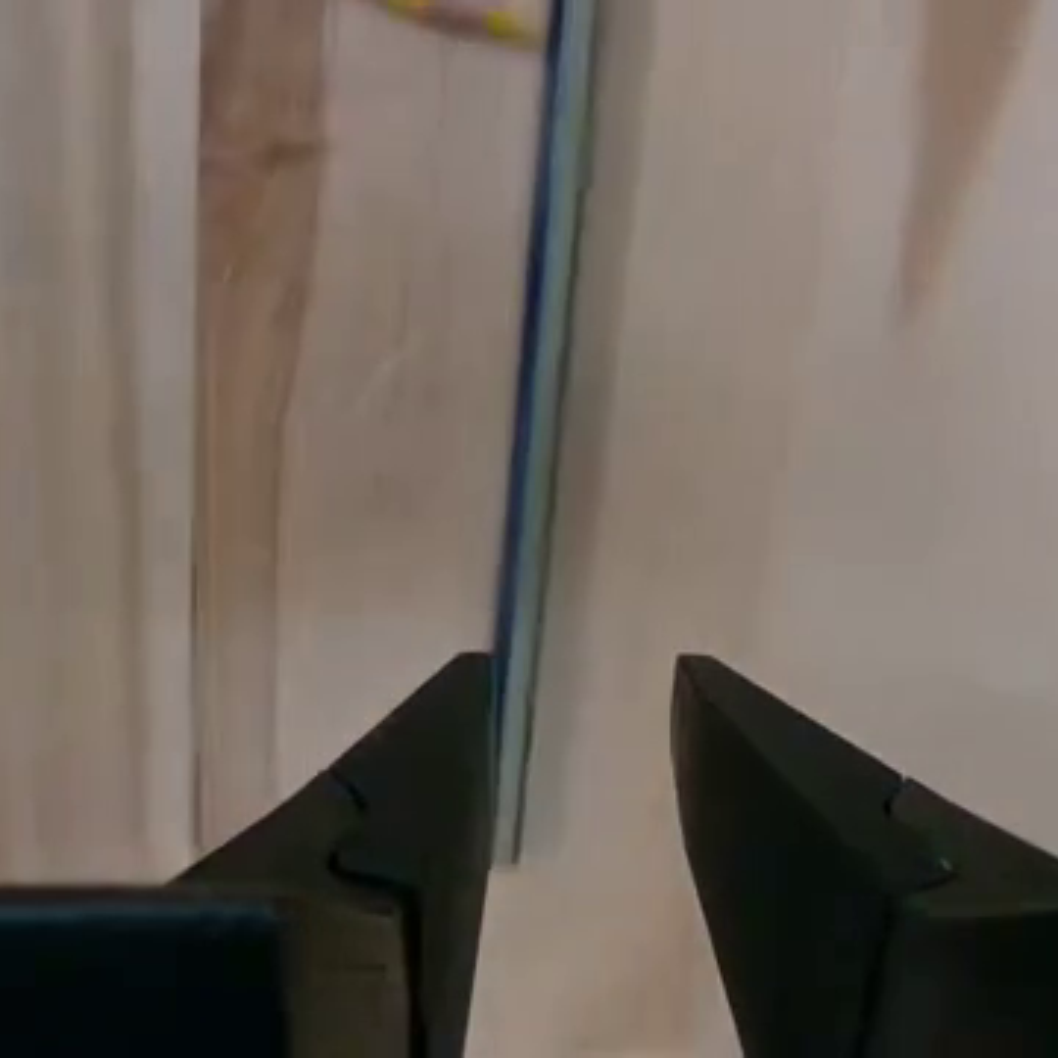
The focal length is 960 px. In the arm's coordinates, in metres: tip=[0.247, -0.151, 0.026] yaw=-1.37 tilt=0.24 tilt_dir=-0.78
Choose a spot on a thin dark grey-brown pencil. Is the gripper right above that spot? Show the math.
Thin dark grey-brown pencil: at (536, 415)
Where the gripper would land: (522, 599)
Offset right in the image ≈ 0.002 m
Offset up in the image ≈ 0.029 m
Image right, in the arm's axes = (cos(yaw), sin(yaw)) = (cos(-1.37), sin(-1.37)) = (0.199, -0.980)
Image up, in the arm's axes = (-sin(yaw), cos(yaw)) = (0.980, 0.199)
Move = offset right × image right + offset up × image up = 0.002 × (0.199, -0.980) + 0.029 × (0.980, 0.199) = (0.029, 0.004) m
New position = tip + move = (0.247, -0.151) + (0.029, 0.004) = (0.276, -0.147) m
Length of the move = √(0.029² + 0.004²) = 0.029 m
Lined up (within 0.02 m)? 0.029 ≥ 0.02, so no
